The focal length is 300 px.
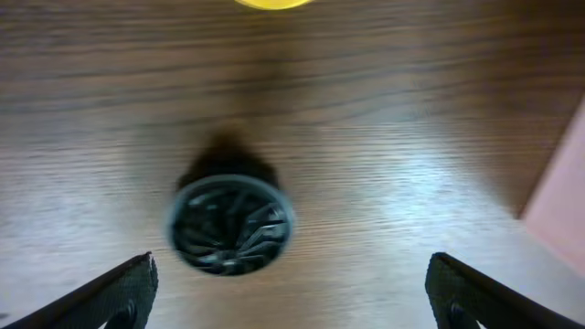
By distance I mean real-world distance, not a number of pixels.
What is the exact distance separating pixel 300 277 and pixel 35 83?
14.9 cm

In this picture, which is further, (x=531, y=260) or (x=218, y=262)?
(x=531, y=260)

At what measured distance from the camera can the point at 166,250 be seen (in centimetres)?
14.9

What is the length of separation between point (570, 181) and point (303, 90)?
0.14 meters

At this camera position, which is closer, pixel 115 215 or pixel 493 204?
pixel 115 215

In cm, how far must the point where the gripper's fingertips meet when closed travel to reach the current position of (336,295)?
10.2

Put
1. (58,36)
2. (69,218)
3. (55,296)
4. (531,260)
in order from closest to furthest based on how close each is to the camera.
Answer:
(58,36), (69,218), (55,296), (531,260)

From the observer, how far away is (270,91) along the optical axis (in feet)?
0.38

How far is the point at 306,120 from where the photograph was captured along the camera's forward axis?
124 mm

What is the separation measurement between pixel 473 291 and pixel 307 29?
96 mm

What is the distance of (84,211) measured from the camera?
0.434 ft

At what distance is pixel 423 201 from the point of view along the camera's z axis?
0.503 feet

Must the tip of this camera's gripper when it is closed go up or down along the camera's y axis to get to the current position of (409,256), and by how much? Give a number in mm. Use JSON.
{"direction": "down", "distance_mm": 19}

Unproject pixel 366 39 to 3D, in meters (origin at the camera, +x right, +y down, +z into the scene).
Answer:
(0.027, -0.047, 0.111)

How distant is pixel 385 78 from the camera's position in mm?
119

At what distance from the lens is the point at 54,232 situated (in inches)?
5.35

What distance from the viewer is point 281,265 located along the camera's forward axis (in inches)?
6.43

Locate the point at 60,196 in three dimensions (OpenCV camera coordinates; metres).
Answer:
(-0.101, 0.014, 0.127)

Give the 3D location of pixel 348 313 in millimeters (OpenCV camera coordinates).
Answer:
(36, 96, 192)

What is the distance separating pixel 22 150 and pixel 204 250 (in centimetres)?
8.2

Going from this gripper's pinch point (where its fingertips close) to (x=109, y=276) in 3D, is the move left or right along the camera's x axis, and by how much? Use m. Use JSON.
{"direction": "left", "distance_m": 0.047}

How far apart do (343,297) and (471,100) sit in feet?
0.43

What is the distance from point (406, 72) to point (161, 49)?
0.09 m

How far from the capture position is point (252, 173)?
0.13 meters

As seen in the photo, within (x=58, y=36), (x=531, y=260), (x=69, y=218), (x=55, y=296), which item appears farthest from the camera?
(x=531, y=260)

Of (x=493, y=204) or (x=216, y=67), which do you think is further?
(x=493, y=204)

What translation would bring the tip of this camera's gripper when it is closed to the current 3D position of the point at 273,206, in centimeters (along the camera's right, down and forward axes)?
(-0.7, -1.8, 1.9)
